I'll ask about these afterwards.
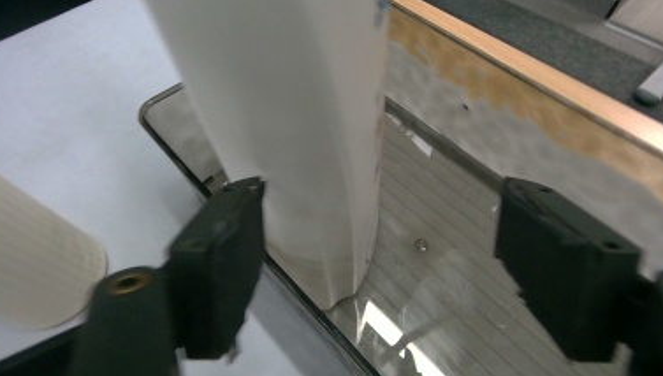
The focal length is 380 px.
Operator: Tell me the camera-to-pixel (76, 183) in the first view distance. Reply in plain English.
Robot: Pixel (76, 183) in the first view is at a depth of 10.3 in.
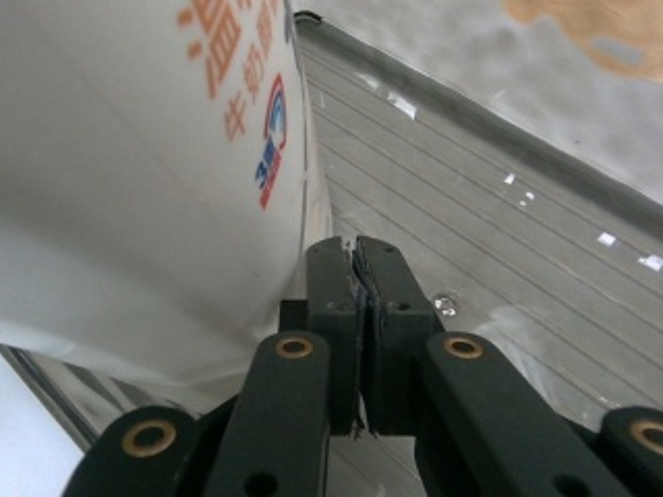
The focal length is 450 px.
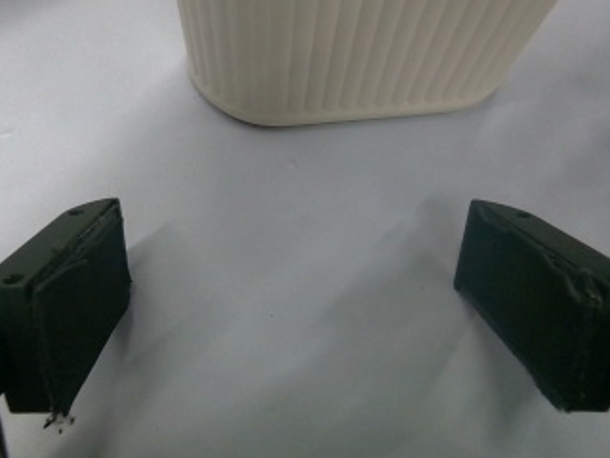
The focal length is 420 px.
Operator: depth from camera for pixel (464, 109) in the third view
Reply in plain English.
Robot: In camera coordinates, pixel (464, 109) in the third view has a depth of 5.1 in.
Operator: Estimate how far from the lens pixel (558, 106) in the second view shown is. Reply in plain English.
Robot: In camera coordinates, pixel (558, 106) in the second view shown has a depth of 6.0 in.
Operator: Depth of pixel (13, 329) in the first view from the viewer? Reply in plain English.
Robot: Pixel (13, 329) in the first view lies at roughly 8.4 in from the camera.
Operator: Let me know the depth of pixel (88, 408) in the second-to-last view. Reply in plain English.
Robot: Pixel (88, 408) in the second-to-last view appears at a camera distance of 5.7 in.
